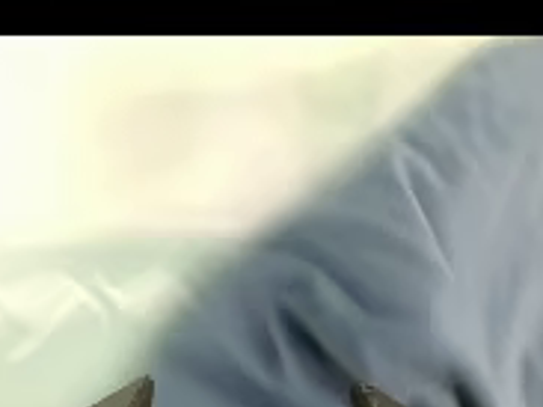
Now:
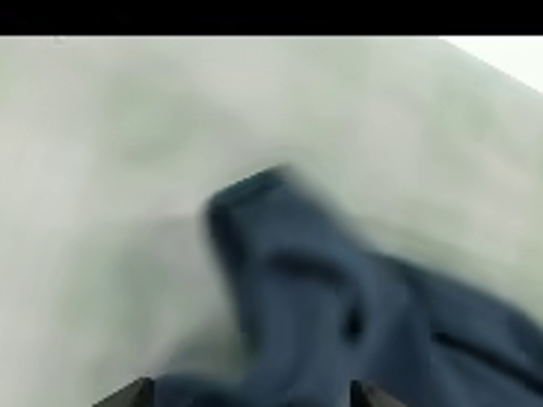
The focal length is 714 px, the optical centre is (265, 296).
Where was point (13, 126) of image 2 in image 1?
out of view
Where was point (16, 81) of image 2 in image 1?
out of view
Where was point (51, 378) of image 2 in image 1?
out of view
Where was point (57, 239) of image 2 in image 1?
out of view
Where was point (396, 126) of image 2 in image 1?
out of view
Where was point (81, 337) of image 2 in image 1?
out of view
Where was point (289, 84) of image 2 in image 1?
out of view
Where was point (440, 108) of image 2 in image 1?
out of view
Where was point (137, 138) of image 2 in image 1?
out of view
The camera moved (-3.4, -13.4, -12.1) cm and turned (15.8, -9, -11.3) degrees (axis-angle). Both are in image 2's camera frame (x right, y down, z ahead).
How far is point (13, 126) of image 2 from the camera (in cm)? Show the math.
In image 1: out of view, so can't triangulate
Depth ≈ 28.8 cm
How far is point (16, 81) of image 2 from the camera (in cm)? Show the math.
In image 1: out of view, so can't triangulate
Depth ≈ 28.7 cm
